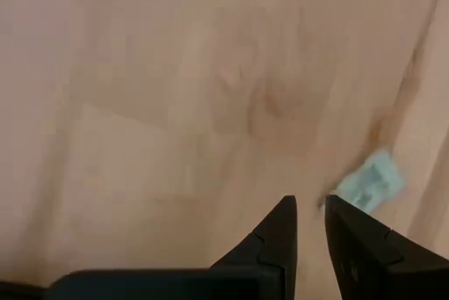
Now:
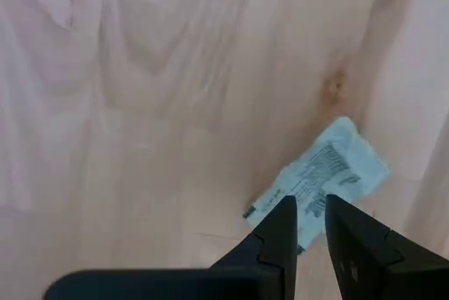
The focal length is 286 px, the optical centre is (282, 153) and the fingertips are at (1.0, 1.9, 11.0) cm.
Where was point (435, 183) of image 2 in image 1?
[432, 192]
